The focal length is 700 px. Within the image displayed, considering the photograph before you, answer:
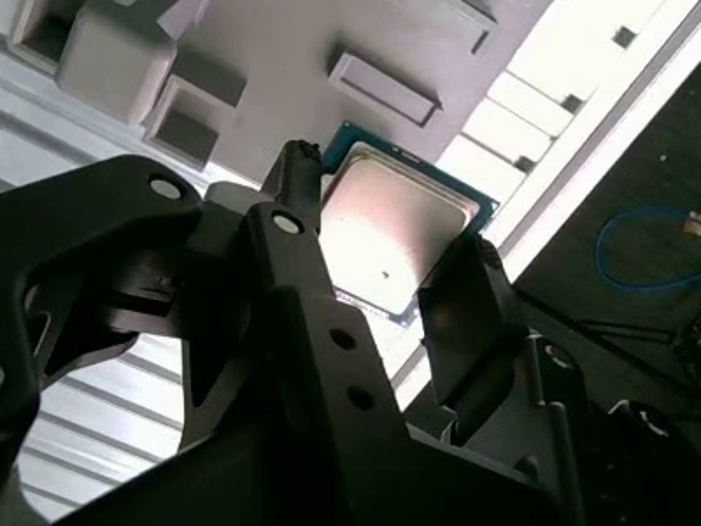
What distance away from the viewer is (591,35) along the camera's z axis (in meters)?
0.347

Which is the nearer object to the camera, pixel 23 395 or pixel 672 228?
pixel 23 395

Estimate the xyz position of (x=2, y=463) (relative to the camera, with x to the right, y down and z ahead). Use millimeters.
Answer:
(-33, 19, 64)

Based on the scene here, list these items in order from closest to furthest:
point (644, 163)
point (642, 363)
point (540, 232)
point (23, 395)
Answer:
point (23, 395), point (540, 232), point (644, 163), point (642, 363)

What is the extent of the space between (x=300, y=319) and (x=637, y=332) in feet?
4.857

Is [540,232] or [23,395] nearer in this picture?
[23,395]

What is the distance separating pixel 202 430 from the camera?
0.101m

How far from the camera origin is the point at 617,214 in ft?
4.446

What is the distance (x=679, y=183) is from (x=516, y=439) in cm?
136.5

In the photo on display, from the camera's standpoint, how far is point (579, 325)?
4.626 ft

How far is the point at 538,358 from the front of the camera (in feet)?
0.382

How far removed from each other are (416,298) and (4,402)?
0.342 feet

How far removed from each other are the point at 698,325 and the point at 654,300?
0.330 ft

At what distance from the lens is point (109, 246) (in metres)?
0.095

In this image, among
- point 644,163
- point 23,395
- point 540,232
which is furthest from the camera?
point 644,163

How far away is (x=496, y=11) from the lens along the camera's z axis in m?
0.330

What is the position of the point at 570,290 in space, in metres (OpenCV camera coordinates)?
(0.456, 0.057, 1.449)

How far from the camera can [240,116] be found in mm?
359

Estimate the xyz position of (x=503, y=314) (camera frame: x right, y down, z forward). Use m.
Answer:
(0.028, 0.010, 0.128)

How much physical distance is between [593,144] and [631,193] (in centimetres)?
104.0

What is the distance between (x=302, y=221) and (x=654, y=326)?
1527 millimetres

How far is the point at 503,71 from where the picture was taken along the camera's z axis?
0.349m

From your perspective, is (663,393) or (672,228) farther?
(663,393)
